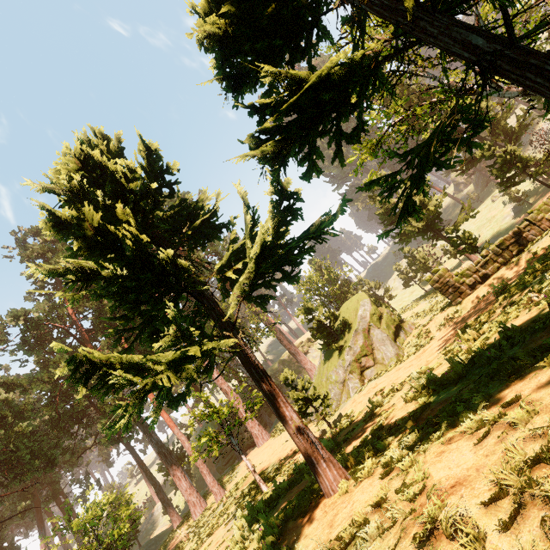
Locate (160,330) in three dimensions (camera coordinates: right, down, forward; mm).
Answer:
(-3212, 1552, 7699)

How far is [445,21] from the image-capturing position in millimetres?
2848

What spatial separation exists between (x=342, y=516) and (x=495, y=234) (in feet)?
153

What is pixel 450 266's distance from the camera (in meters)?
46.2

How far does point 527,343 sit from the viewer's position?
5055 millimetres

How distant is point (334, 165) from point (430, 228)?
48.9 metres

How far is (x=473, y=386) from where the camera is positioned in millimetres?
5164

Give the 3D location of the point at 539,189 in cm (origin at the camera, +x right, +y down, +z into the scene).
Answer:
(3552, -1149, 3697)

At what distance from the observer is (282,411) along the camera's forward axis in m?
5.49

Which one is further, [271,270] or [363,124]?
[271,270]

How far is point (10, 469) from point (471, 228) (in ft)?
218

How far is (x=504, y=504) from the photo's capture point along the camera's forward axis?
2.08 metres

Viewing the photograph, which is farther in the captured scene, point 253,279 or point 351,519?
point 253,279

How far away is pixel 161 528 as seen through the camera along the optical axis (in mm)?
36031

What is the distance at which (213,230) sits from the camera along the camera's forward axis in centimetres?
917

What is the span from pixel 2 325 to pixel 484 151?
42.1 meters

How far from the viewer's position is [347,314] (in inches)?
820

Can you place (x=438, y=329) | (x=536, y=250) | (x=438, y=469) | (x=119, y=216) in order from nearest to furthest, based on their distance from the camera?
(x=438, y=469) → (x=119, y=216) → (x=536, y=250) → (x=438, y=329)

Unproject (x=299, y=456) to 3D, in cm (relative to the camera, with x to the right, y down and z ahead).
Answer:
(125, 925, 1399)

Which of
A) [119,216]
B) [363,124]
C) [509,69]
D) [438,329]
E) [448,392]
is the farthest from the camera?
[438,329]

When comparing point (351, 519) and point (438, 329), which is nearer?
point (351, 519)

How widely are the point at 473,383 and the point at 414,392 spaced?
2544 mm

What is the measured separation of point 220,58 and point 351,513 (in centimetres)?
640
